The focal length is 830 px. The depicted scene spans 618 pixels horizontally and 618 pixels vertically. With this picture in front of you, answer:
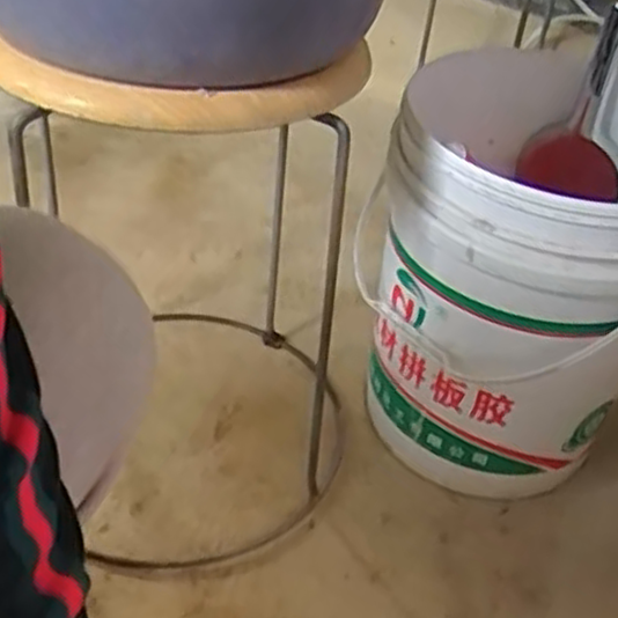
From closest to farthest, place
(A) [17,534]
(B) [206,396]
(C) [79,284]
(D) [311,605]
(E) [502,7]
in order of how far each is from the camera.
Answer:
(A) [17,534], (C) [79,284], (D) [311,605], (B) [206,396], (E) [502,7]

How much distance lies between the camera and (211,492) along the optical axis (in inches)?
32.76

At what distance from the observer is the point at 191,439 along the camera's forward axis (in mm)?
886

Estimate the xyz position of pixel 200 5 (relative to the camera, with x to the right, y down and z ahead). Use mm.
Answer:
(-61, -171, 467)

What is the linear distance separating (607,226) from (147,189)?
2.623 ft

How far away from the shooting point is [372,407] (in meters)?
0.927

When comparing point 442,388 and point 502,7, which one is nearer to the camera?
point 442,388

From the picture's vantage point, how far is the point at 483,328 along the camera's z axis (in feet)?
2.330

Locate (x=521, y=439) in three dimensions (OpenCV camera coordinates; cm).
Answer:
(20.4, 12.5, 79.2)

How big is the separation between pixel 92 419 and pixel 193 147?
99.2 cm

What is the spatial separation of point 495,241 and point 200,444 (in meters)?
0.397

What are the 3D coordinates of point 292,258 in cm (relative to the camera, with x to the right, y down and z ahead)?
(-2.2, -6.8, 111.7)

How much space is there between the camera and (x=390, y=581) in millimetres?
753

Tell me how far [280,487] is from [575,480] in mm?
296

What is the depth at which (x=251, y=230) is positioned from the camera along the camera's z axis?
46.48 inches

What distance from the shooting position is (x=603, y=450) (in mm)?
823

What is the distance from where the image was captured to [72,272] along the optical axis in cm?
38.9

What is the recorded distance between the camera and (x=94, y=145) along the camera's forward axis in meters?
1.292

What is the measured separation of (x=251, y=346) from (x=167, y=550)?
28.2 centimetres

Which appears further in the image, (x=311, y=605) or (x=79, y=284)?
(x=311, y=605)

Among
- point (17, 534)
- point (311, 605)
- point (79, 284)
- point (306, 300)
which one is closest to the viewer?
point (17, 534)

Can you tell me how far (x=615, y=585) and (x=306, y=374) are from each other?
1.281 ft
